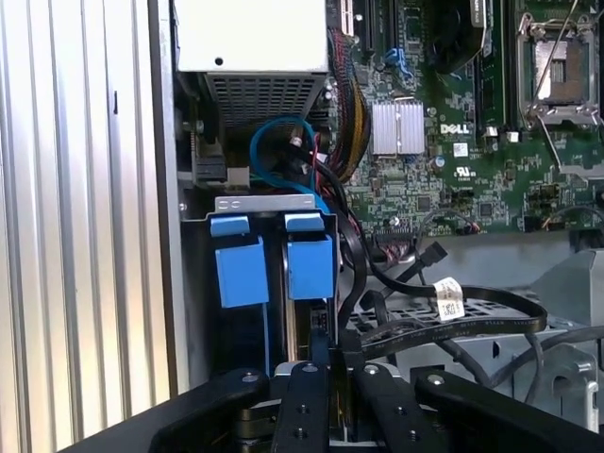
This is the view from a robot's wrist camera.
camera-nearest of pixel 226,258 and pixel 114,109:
pixel 226,258
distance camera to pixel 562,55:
32.7 cm
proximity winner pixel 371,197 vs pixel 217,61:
pixel 217,61
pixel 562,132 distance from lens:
33.3 cm
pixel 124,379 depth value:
30.8 cm
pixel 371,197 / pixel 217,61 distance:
18.8 cm
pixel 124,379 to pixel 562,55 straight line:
47.2 cm
